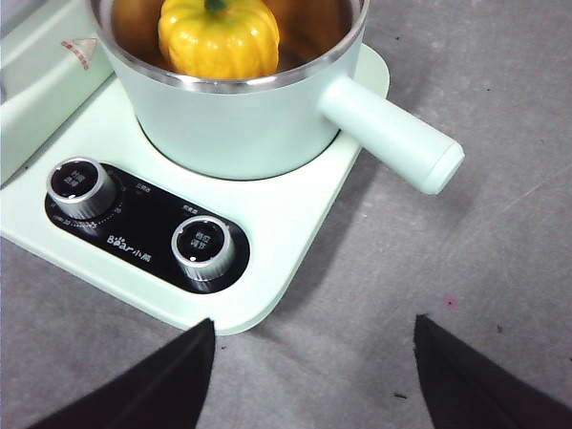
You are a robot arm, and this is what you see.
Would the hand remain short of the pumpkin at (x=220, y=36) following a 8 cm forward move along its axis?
yep

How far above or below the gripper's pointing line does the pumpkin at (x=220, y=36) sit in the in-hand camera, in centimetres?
8.6 up

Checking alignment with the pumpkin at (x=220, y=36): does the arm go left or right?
left

